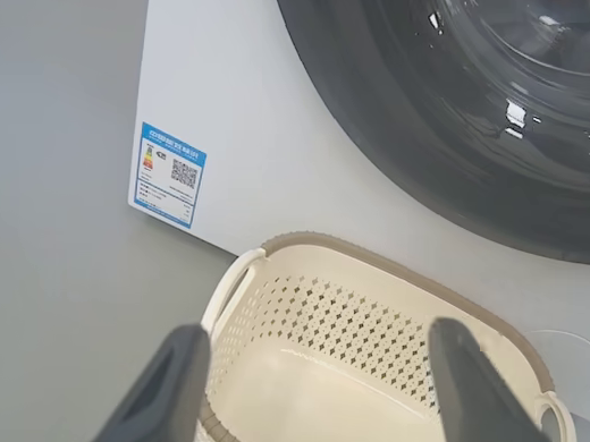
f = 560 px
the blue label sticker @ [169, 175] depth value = 53.3 cm
